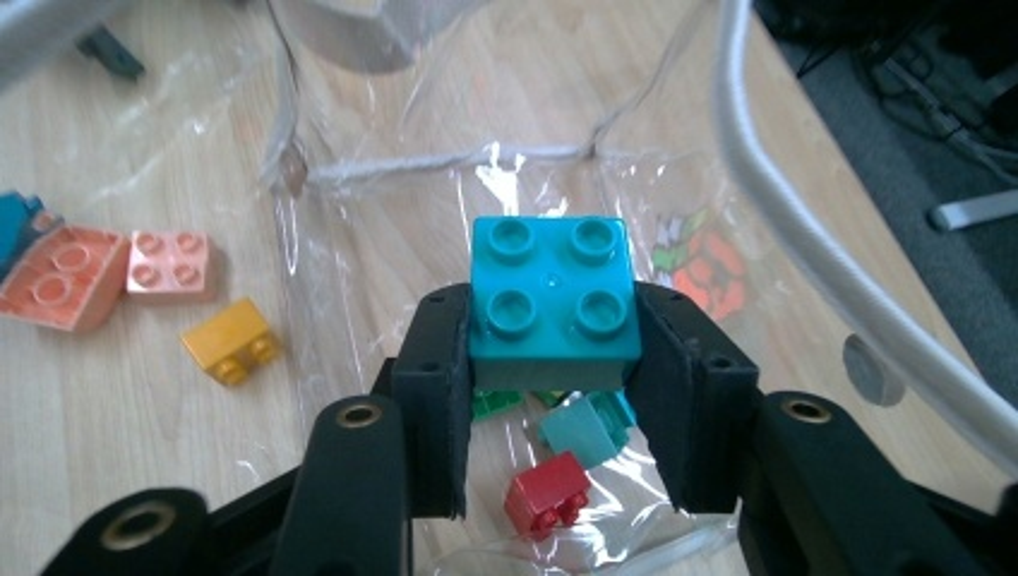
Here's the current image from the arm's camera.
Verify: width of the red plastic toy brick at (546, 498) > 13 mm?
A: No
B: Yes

B

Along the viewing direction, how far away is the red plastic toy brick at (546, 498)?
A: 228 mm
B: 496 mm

A

